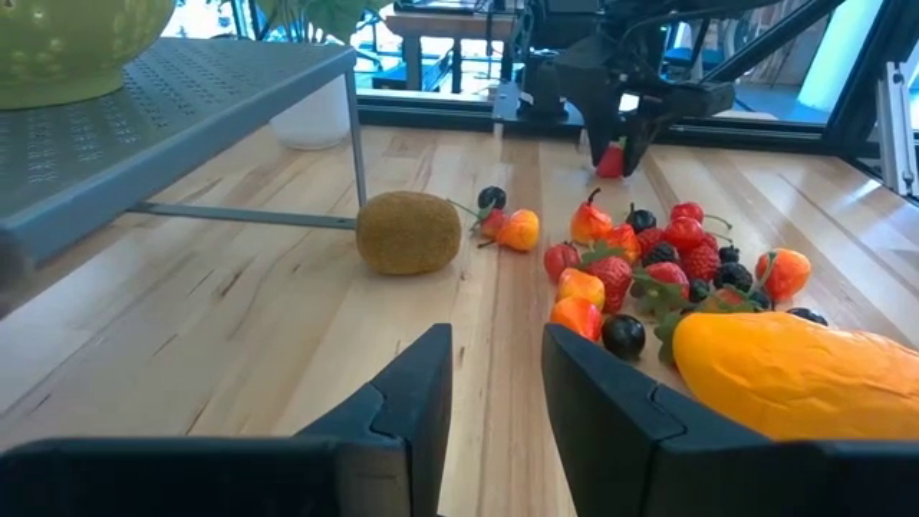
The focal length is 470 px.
- forward reach from fingertips to the knobbly blackberry at <733, 273> (inches): 7.6
- the red strawberry at <610, 270> L/R of the jaws: right
- end effector to the red strawberry at <610, 270> axial (inches): 6.9
- lateral move to align with the knobbly blackberry at <733, 273> (inches; count right as positive): +6.7
